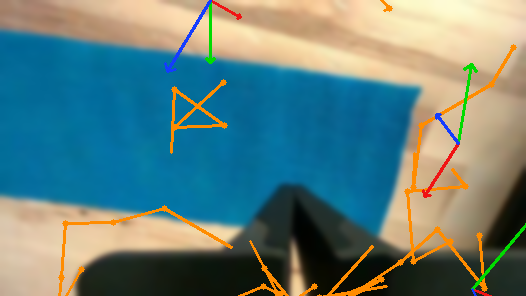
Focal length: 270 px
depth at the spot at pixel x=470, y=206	16.1 centimeters
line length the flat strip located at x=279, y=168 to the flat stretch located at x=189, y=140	5.6 centimeters
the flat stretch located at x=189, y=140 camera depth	15.7 centimeters
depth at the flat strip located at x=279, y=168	15.8 centimeters
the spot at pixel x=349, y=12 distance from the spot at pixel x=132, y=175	15.5 centimeters
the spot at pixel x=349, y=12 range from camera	13.6 centimeters
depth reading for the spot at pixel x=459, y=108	14.6 centimeters
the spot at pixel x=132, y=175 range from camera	16.3 centimeters
